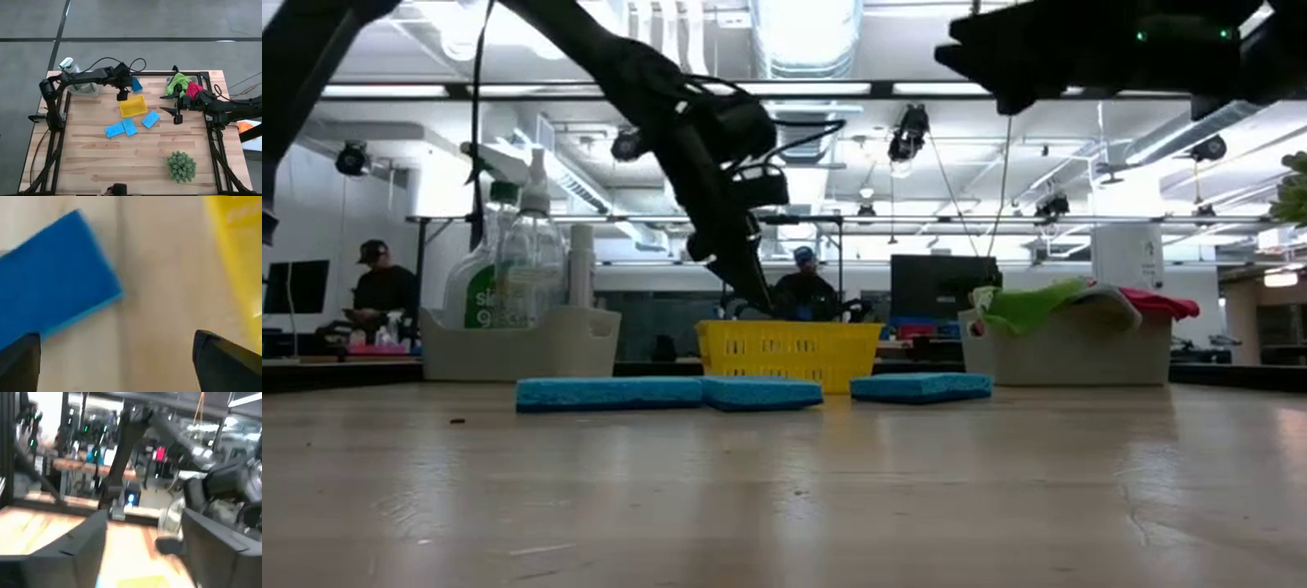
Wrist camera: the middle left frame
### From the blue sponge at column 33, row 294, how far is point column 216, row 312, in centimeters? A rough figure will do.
11 cm

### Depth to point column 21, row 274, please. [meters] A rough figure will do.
0.18 m

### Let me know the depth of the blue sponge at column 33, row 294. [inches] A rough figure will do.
7 in

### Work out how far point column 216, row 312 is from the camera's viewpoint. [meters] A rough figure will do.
0.19 m

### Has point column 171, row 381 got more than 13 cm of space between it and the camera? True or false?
true

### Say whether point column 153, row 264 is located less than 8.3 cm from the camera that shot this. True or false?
false

